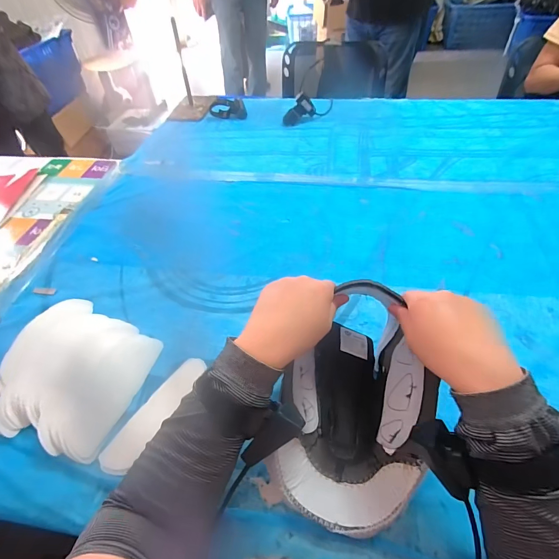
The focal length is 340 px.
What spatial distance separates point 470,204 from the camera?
2.380 feet

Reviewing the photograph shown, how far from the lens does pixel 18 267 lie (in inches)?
27.94

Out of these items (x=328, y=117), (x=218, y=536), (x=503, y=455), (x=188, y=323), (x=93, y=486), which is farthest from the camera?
(x=328, y=117)

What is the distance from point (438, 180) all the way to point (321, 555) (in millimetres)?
767

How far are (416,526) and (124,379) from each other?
0.420m

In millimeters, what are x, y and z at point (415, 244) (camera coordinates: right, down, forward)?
(264, -68, 662)

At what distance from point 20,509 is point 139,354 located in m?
0.222

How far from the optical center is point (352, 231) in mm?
689

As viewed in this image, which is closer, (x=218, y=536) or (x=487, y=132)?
(x=218, y=536)

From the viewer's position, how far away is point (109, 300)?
627 mm

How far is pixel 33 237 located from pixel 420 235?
849 mm

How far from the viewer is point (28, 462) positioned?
43.8 centimetres

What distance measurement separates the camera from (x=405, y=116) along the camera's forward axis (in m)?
1.018

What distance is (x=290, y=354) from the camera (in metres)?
0.334

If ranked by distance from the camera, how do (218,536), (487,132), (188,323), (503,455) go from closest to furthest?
(503,455) < (218,536) < (188,323) < (487,132)

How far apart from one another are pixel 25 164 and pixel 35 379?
0.855m

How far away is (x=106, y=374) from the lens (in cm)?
49.8

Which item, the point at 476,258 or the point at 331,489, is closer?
the point at 331,489

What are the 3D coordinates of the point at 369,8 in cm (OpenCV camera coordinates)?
(45.2, -135.6, 170.7)

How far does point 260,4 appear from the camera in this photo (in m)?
2.216

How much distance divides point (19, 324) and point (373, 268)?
0.638m

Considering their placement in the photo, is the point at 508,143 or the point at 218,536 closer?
the point at 218,536

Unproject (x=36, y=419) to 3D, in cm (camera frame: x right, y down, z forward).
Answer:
(-32.9, 18.9, 46.1)
